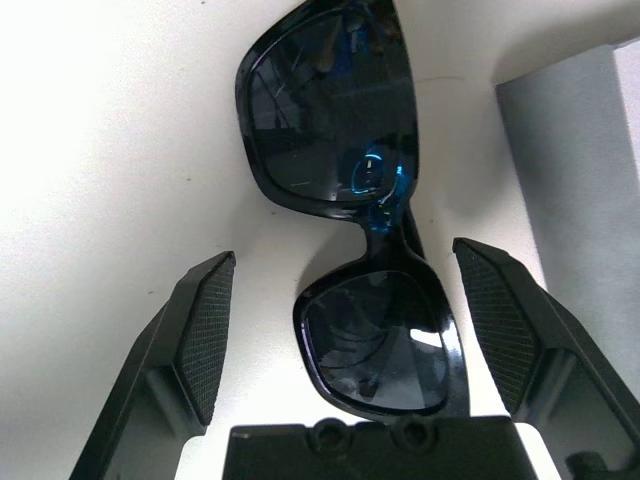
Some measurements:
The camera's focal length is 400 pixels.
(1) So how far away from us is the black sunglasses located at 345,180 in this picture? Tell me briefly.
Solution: Approximately 12.3 cm.
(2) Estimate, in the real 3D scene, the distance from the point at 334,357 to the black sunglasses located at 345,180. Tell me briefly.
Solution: Close to 5.9 cm.
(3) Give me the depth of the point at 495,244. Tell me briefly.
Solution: It's roughly 14.3 cm from the lens.
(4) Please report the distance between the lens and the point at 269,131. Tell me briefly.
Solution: It's about 12.7 cm away.
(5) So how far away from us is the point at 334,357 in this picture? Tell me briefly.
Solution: It's 13.4 cm away.
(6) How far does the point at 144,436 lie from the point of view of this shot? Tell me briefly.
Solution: Approximately 7.7 cm.
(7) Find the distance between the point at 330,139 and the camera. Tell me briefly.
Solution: 12.2 cm or so.
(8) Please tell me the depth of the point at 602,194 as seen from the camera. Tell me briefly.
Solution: Close to 11.4 cm.
